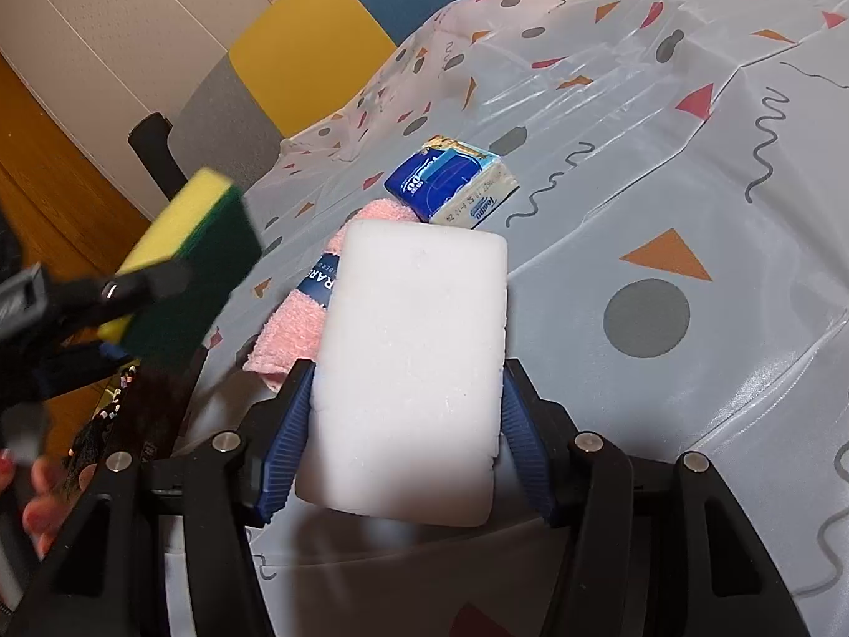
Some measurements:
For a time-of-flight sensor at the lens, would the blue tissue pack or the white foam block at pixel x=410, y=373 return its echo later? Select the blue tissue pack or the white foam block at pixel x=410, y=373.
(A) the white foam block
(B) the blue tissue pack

(B)

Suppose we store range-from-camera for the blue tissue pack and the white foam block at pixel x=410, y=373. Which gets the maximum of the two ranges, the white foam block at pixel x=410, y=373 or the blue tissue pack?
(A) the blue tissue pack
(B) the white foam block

(A)

